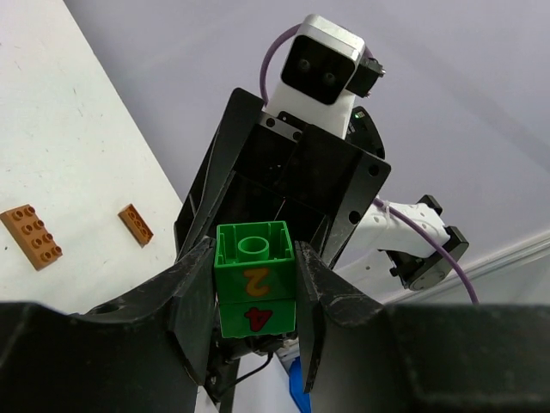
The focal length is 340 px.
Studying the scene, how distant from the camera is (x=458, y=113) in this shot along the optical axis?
753 millimetres

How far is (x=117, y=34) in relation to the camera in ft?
2.417

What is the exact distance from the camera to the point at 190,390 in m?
0.091

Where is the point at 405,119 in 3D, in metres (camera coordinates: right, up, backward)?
(0.309, 0.205, -0.760)

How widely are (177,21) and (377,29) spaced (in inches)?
17.07

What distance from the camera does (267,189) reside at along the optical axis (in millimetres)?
230

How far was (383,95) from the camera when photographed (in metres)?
0.749

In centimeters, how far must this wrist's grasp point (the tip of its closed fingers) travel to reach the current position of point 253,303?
2.5

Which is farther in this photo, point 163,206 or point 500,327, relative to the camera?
point 163,206

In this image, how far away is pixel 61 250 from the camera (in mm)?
358

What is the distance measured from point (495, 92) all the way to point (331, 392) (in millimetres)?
883

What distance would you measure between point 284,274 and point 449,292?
87.5cm

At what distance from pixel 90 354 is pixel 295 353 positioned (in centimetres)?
96.8

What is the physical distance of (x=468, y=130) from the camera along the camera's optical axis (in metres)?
0.761

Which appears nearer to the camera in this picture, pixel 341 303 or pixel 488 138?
pixel 341 303

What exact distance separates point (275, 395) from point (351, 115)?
2.309ft

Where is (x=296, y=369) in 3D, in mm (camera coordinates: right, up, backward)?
(79, -444, -934)

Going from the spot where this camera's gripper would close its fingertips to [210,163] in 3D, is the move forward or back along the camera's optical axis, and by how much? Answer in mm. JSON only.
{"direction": "forward", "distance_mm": 47}

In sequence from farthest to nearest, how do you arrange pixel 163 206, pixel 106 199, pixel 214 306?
pixel 163 206 → pixel 106 199 → pixel 214 306

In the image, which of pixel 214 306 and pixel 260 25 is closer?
pixel 214 306

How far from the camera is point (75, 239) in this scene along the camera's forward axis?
1.319 feet

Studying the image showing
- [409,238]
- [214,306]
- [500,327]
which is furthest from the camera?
[409,238]

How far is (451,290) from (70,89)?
93.7 cm

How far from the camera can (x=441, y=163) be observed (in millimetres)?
780

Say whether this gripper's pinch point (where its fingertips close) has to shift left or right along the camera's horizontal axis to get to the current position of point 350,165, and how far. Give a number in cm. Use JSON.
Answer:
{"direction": "right", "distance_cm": 5.9}

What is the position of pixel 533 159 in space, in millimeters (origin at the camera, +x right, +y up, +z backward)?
(612, 116, -771)

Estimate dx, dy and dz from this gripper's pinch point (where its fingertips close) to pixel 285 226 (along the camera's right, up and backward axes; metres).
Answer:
(0.013, 0.009, -0.004)
